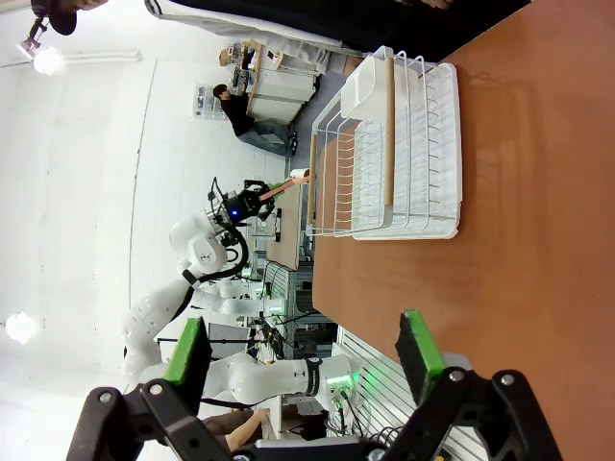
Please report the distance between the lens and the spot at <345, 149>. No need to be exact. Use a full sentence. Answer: Looking through the camera, the spot at <345, 149> is about 102cm away.
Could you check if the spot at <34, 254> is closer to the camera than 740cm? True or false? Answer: true
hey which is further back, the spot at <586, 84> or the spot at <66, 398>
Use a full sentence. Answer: Given the spot at <586, 84> and the spot at <66, 398>, the farther one from the lens is the spot at <66, 398>.
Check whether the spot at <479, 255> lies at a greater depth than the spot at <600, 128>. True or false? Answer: true
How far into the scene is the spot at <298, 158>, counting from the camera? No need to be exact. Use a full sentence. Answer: Seen from the camera, the spot at <298, 158> lies at a depth of 402cm.
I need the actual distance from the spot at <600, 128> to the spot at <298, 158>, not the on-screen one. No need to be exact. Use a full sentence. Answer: Going straight from the spot at <600, 128> to the spot at <298, 158> covers 385cm.
